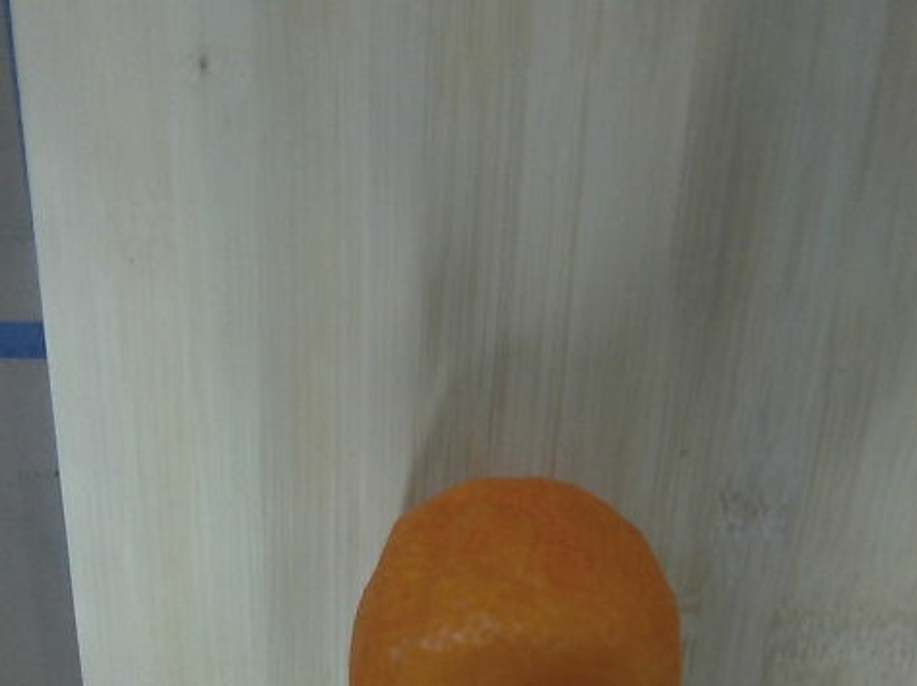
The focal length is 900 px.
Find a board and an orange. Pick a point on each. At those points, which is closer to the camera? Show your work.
Board: pixel (706, 254), depth ~ 20.5 cm
Orange: pixel (516, 654), depth ~ 17.0 cm
Comparison: 17.0 < 20.5
Closer: orange
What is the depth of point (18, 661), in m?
0.268
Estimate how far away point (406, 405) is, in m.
0.222
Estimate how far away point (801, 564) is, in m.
0.229
